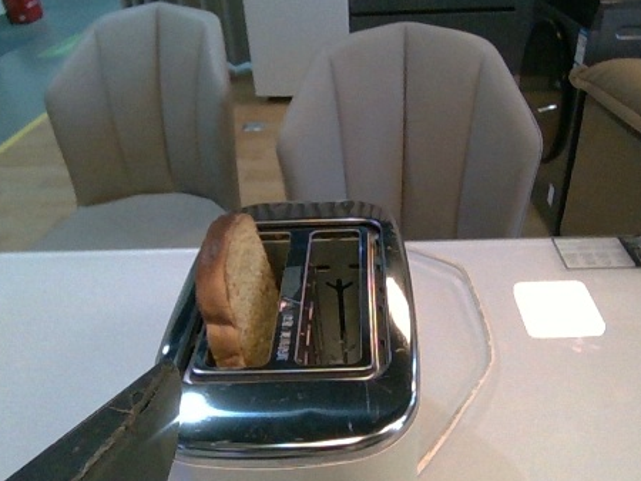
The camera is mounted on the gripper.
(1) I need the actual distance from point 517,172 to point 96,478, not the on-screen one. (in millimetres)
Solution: 1035 millimetres.
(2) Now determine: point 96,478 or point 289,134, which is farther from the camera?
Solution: Point 289,134.
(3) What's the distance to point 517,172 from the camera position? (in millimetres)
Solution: 1020 millimetres.
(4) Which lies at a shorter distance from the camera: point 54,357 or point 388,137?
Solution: Point 54,357.
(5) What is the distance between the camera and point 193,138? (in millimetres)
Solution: 1438 millimetres.
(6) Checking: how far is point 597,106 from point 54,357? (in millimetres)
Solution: 1578 millimetres.
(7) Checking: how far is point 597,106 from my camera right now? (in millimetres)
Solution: 1621 millimetres.
